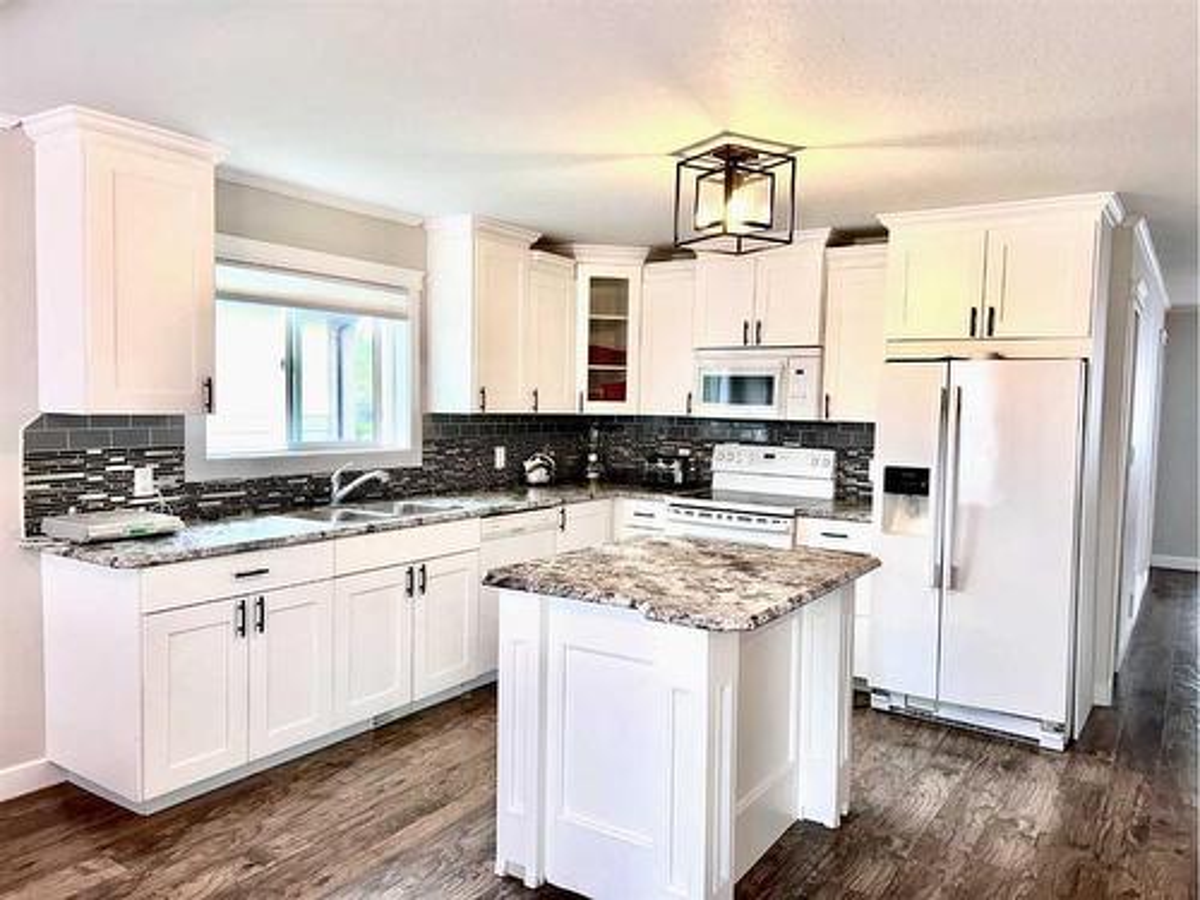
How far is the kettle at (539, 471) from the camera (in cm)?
517.2
